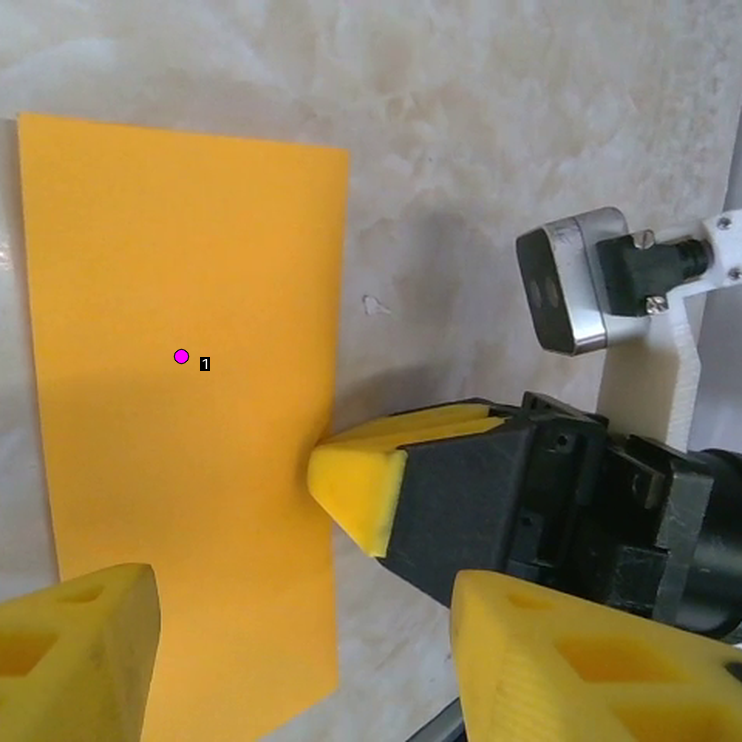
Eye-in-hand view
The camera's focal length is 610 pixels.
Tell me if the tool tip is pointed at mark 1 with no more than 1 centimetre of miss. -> no
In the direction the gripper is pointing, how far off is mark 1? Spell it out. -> eight centimetres
